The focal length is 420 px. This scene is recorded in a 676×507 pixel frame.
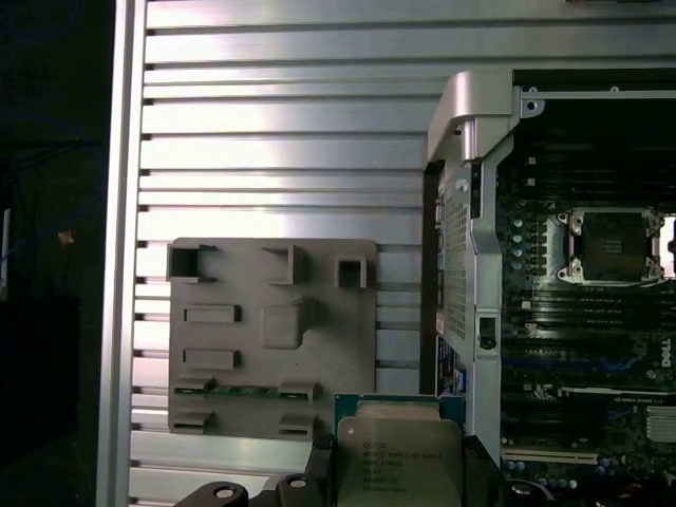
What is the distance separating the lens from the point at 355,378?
0.426m

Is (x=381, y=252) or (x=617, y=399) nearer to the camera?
(x=617, y=399)

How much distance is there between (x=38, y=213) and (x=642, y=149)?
1572 mm

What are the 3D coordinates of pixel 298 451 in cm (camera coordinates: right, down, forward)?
(-4.2, 20.0, 43.1)

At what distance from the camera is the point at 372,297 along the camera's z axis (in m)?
0.428

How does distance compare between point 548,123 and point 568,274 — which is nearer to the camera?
point 548,123

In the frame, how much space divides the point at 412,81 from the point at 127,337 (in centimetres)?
41.1

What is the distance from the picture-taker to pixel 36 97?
136.0cm

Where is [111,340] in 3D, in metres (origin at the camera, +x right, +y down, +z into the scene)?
(-0.248, 0.090, 0.453)

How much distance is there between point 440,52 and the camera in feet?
1.428

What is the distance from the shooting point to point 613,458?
38.6 cm

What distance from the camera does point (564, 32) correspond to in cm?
42.7

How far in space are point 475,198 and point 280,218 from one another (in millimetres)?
226

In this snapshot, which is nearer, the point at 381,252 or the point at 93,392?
the point at 381,252

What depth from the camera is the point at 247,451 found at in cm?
43.5

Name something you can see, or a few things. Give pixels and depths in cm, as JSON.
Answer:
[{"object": "cpu", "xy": [400, 465], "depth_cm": 12.9}]

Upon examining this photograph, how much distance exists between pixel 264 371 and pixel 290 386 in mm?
33

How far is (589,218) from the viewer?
394mm
